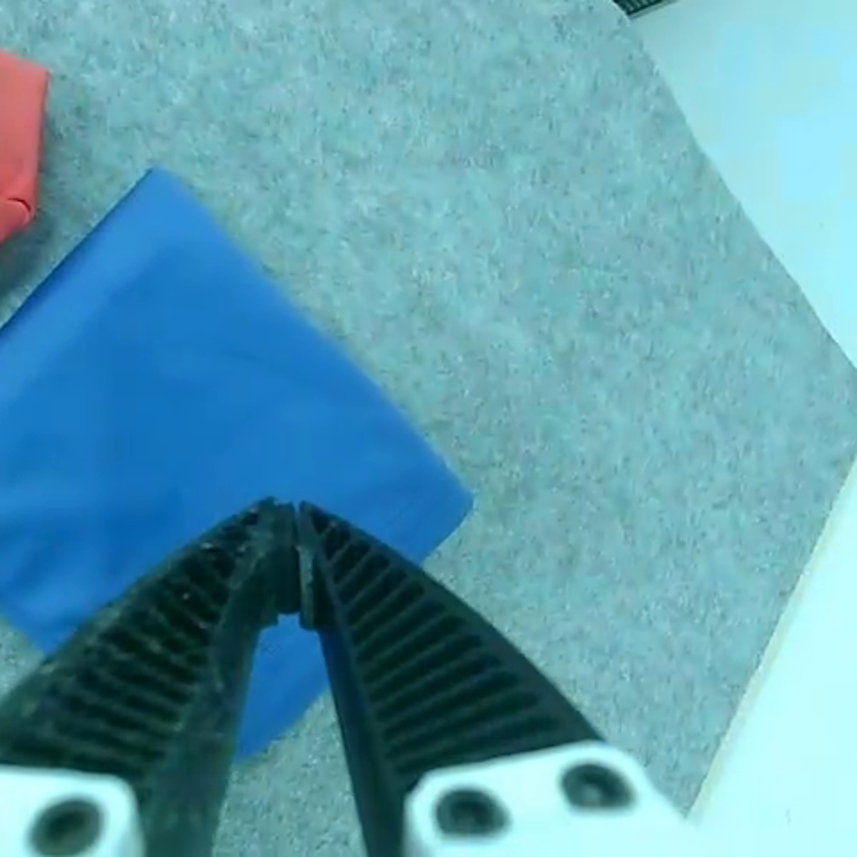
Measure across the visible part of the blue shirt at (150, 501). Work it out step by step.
Physical span ≈ 14.0 cm
Opposite edges: (22, 630), (319, 333)
Apparent span = √((319 − 22)² + (630 − 333)²) = 420 px
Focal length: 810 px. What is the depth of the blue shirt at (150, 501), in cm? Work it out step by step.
Distance from the camera = focal length × physical span / apparent span = 810 × 14.0 / 420 = 27.0 cm
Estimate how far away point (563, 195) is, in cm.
37.6
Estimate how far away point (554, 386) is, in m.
0.382
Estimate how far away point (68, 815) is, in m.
0.073
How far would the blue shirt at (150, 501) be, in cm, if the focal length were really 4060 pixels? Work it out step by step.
Distance from the camera = focal length × physical span / apparent span = 4060 × 14.0 / 420 = 135.3 cm
